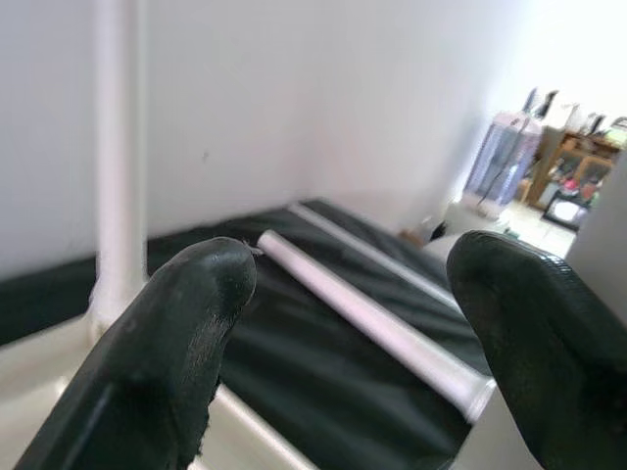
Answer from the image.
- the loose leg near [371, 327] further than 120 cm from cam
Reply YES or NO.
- NO
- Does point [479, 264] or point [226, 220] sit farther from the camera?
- Point [226, 220]
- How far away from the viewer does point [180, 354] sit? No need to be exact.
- 6 cm
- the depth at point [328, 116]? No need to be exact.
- 85 cm
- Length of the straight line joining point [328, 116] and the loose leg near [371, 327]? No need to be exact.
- 48 cm
